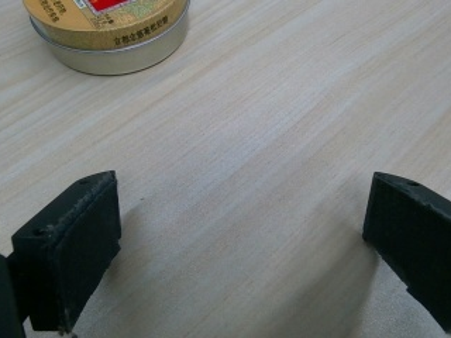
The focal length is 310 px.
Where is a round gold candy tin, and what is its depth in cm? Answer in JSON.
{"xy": [109, 37], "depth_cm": 11.8}
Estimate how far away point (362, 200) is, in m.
0.110
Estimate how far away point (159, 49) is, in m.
0.133
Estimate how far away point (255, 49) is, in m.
0.145
